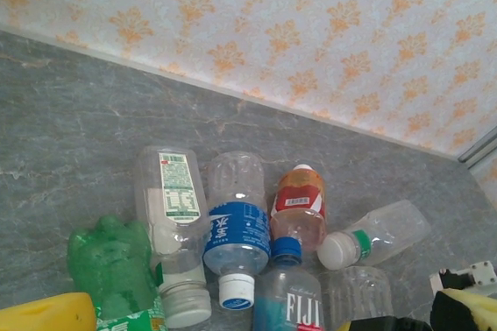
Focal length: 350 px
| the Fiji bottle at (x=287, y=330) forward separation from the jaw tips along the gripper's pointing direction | 5 inches |
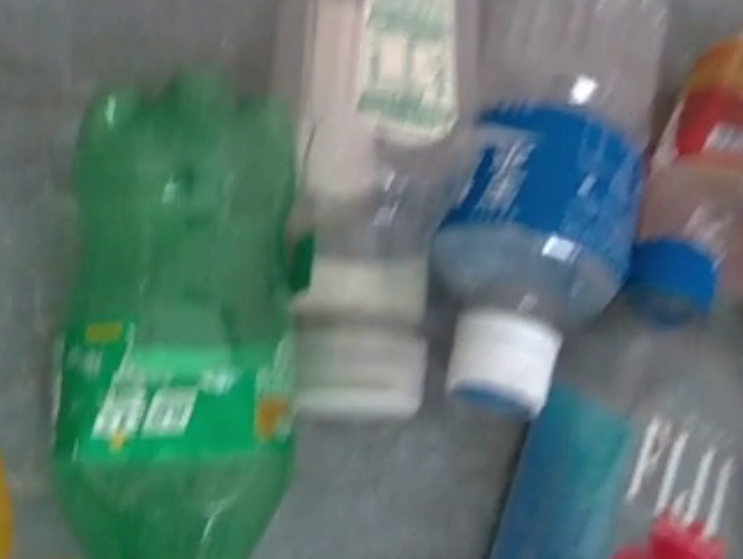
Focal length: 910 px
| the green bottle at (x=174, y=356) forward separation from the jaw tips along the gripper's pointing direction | 4 inches |
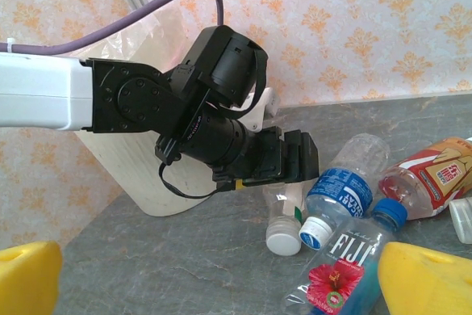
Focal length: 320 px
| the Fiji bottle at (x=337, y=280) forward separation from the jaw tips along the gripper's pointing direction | 5 inches |
